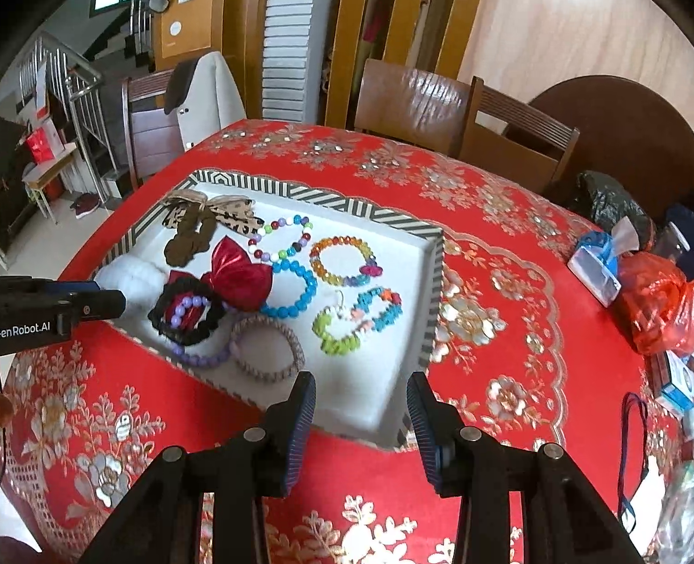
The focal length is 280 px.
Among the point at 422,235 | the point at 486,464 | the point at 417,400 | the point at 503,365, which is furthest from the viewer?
the point at 422,235

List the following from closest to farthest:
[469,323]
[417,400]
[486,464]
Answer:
[486,464], [417,400], [469,323]

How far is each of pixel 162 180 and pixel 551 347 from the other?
1.967ft

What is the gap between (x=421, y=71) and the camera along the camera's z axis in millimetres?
693

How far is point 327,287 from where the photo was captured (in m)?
0.267

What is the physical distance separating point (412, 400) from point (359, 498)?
0.119 metres

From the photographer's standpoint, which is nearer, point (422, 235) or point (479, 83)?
point (422, 235)

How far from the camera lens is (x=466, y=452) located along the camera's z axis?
0.065 metres

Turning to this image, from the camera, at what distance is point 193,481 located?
0.192 ft

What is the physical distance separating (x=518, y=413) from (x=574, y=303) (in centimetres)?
21.3

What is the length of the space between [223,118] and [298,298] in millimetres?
755

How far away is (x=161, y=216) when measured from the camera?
11.35 inches

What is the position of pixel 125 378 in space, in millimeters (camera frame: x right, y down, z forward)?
(-199, 79, 184)

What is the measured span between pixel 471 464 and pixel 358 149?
507mm

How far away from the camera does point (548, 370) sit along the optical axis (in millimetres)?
236

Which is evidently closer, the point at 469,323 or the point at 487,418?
the point at 487,418

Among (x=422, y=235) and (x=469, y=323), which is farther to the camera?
(x=422, y=235)

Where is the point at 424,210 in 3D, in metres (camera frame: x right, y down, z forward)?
(0.106, -0.100, 0.374)

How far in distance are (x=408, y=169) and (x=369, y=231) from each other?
7.83 inches

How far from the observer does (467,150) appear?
751mm

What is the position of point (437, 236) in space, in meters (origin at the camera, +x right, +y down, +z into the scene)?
(0.097, -0.050, 0.294)

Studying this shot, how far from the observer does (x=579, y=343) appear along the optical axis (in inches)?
10.35

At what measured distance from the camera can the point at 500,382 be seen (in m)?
0.225
